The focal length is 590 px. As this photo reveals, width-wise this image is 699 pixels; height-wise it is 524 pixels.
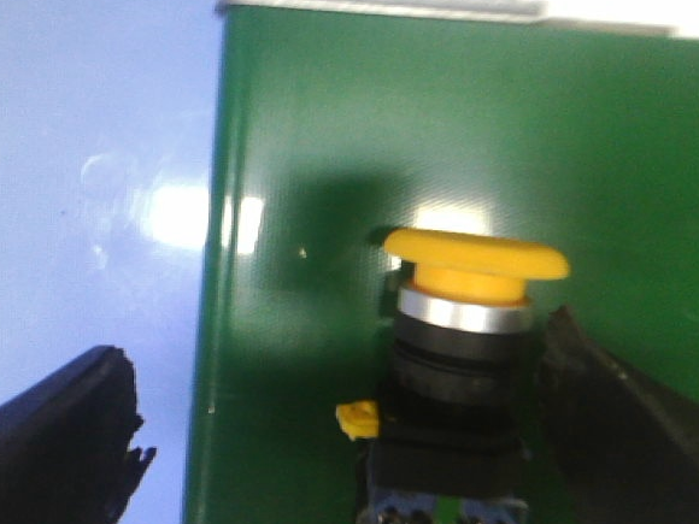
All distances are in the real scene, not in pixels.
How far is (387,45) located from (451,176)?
0.033 metres

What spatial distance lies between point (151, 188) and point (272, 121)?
0.225 ft

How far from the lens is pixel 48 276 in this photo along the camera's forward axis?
0.190 metres

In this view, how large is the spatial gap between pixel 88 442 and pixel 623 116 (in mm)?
125

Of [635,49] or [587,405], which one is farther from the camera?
[635,49]

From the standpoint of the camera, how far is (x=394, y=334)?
129 millimetres

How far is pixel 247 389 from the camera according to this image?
0.142m

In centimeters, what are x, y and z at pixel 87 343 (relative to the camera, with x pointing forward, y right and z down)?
(19.1, -8.4, 2.6)

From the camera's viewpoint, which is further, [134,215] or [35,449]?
[134,215]

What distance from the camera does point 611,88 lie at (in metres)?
0.134

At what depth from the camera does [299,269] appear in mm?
140

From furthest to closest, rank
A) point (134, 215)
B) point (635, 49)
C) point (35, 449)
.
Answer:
point (134, 215)
point (635, 49)
point (35, 449)

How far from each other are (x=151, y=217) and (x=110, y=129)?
1.21 inches

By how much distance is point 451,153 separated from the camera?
0.136 metres

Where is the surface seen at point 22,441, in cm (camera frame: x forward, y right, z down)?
(8.0, -4.4, 2.4)

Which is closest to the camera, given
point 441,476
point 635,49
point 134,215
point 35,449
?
point 35,449

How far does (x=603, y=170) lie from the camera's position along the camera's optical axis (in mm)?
135

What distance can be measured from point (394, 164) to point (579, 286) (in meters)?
0.050

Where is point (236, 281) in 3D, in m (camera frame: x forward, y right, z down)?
(0.140, -0.027, 0.005)

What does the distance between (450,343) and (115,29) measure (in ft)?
0.473

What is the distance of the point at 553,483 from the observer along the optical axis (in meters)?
0.140

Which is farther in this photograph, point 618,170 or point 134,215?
point 134,215

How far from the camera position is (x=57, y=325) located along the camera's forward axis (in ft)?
0.626
